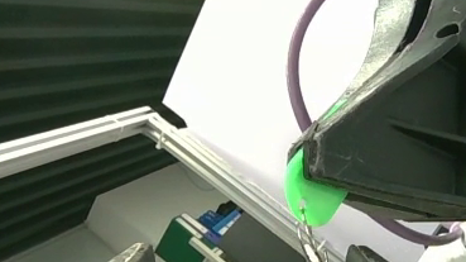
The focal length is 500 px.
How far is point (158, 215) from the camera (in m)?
4.00
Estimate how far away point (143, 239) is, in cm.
385.5
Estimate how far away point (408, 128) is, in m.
0.16
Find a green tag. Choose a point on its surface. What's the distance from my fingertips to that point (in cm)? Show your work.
Where the fingertips would meet: at (249, 254), depth ~ 14.9 cm
Green tag: at (321, 199), depth ~ 14.5 cm
Forward = object depth - fingertip depth = 14.5 - 14.9 = -0.4 cm
Right of the fingertips ~ 2.1 cm
Down from the fingertips ~ -1.7 cm
Distance = sqrt(forward**2 + right**2 + down**2) = sqrt((-0.4)**2 + 2.1**2 + (-1.7)**2) = 2.7 cm
